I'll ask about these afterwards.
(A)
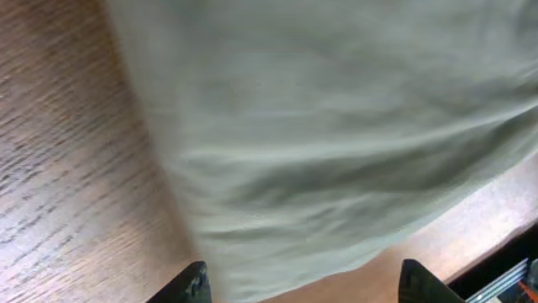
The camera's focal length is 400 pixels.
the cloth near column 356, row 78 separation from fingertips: 0.089 m
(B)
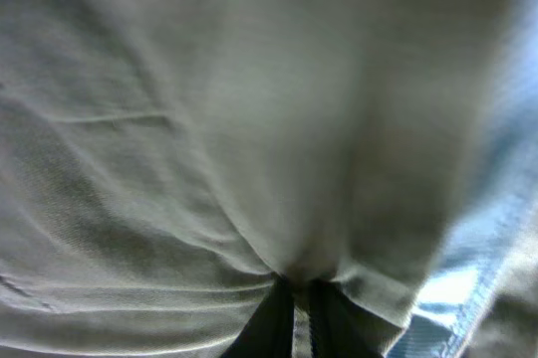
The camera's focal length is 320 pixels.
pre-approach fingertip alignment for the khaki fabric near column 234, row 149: left: 0.017 m / up: 0.042 m
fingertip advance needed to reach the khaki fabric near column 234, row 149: 0.008 m
